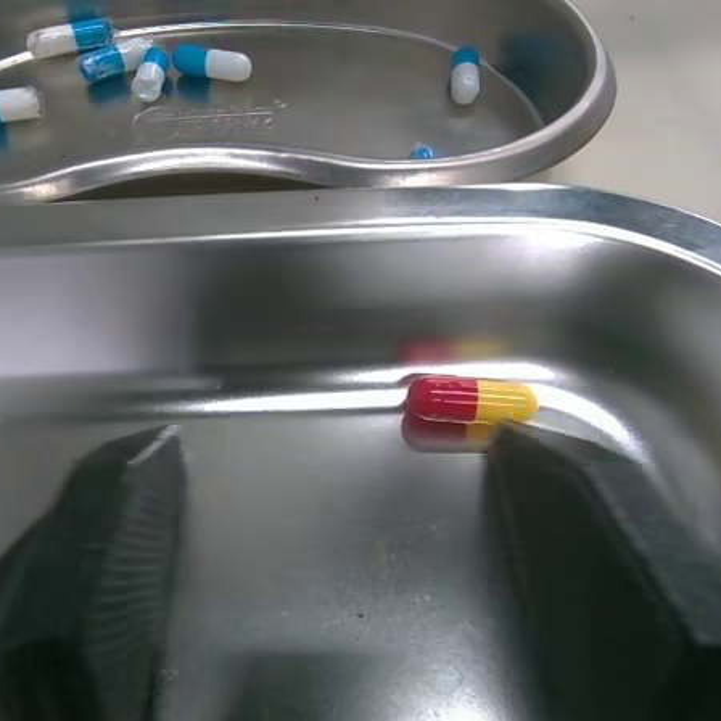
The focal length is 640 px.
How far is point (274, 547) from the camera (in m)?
0.10
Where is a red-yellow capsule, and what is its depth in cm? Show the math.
Position in the image: (436, 398)
Edges: (408, 397), (536, 405)
Span in the image = sqrt((536 - 408)^2 + (405 - 397)^2) = 128 px
True span: about 2.1 cm
Distance from the camera = focal length * true span / span in the image = 640 * 2.1 / 128 = 10.5 cm
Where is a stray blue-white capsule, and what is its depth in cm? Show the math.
Position in the image: (123, 57)
Edges: (79, 70), (147, 50)
Span in the image = sqrt((147 - 79)^2 + (70 - 50)^2) = 71 px
True span: about 2.0 cm
Distance from the camera = focal length * true span / span in the image = 640 * 2.0 / 71 = 18.0 cm
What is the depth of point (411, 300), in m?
0.11
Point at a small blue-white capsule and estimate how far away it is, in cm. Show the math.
Position in the image: (193, 60)
Edges: (174, 57), (251, 70)
Span in the image = sqrt((251 - 174)^2 + (70 - 57)^2) = 78 px
True span: about 2.2 cm
Distance from the camera = focal length * true span / span in the image = 640 * 2.2 / 78 = 18.1 cm
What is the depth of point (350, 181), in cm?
11.5
